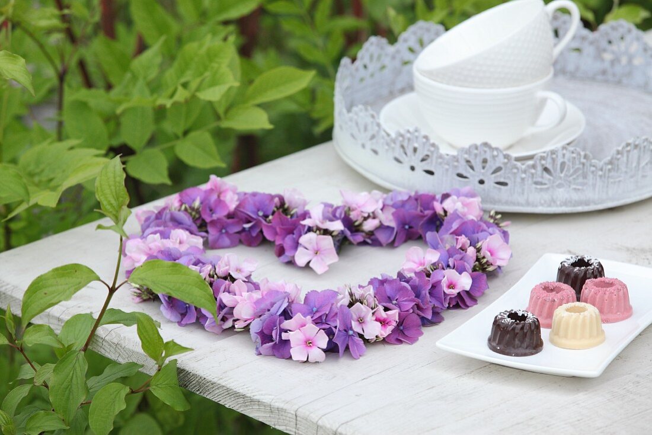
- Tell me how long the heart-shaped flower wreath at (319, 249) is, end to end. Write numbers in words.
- twenty-seven centimetres
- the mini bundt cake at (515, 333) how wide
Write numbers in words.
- three centimetres
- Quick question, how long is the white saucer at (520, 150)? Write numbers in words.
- seventeen centimetres
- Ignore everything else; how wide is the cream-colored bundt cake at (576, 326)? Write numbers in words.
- three centimetres
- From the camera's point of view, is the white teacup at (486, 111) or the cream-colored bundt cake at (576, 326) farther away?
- the white teacup
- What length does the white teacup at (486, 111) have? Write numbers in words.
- twelve centimetres
